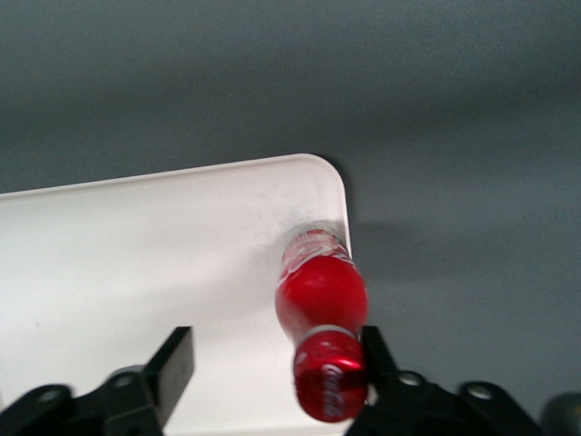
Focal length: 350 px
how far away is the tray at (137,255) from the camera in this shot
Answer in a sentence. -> The distance from the camera to the tray at (137,255) is 31.2 cm.
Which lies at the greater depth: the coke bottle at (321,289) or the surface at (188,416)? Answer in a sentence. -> In this photo, of the coke bottle at (321,289) and the surface at (188,416), the more distant one is the surface at (188,416).
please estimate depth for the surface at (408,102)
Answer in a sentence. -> The surface at (408,102) is at a depth of 27.9 cm.
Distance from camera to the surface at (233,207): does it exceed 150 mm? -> yes
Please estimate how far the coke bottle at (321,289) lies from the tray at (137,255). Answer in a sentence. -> The segment joining the coke bottle at (321,289) and the tray at (137,255) has a length of 21.1 cm.
